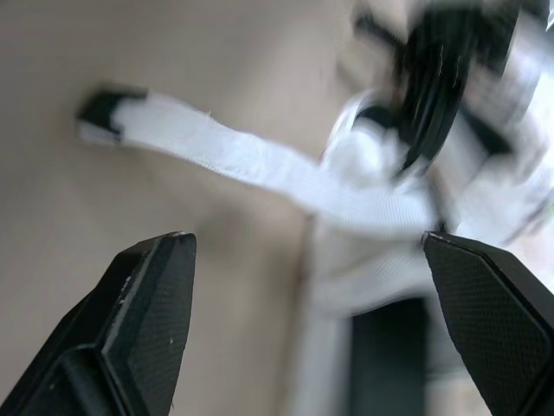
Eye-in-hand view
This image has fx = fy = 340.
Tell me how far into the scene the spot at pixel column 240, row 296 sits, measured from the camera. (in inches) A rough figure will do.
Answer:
Roughly 6 inches from the viewpoint.
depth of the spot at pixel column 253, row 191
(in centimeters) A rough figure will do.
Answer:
16 centimeters or so.
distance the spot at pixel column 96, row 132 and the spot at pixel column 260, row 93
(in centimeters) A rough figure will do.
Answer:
The distance is about 9 centimeters.
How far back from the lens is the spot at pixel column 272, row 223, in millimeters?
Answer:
About 169 millimeters.
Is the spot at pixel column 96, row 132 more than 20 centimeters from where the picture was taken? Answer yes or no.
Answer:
no
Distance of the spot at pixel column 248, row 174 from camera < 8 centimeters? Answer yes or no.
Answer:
no
